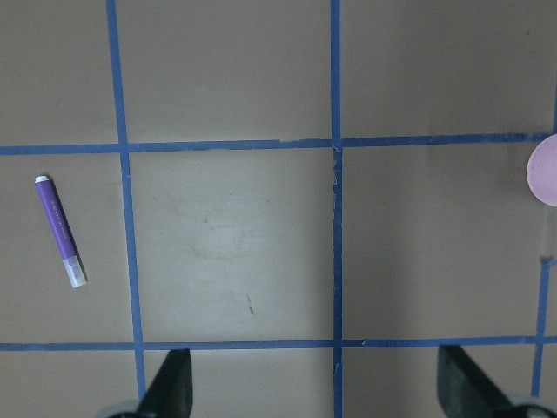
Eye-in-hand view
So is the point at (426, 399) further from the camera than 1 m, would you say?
no
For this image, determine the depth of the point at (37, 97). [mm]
approx. 451 mm
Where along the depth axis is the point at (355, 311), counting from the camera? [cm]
approx. 48.1 cm
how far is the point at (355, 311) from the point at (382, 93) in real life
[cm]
approx. 25.2 cm
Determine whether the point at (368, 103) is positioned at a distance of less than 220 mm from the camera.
no
